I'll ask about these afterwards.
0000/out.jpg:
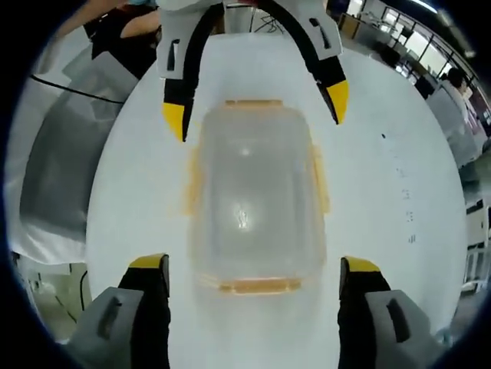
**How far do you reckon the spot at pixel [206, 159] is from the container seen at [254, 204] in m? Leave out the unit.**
0.091

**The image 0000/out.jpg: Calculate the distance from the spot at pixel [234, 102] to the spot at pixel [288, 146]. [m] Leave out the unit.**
0.124

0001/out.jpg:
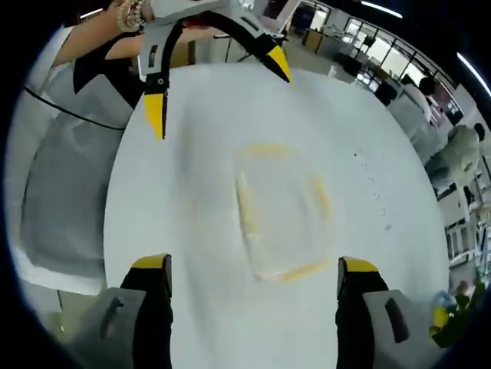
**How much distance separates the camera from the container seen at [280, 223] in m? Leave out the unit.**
0.263

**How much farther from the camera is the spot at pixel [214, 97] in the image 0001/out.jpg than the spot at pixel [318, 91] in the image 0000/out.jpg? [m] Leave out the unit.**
0.113

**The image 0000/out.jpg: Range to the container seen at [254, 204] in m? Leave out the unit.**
0.200

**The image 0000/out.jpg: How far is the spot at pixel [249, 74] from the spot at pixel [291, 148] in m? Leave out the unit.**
0.205

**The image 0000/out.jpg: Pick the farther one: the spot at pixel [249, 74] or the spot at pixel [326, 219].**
spot at pixel [249, 74]

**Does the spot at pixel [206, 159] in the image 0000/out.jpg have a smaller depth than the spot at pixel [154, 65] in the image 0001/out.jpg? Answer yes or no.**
No

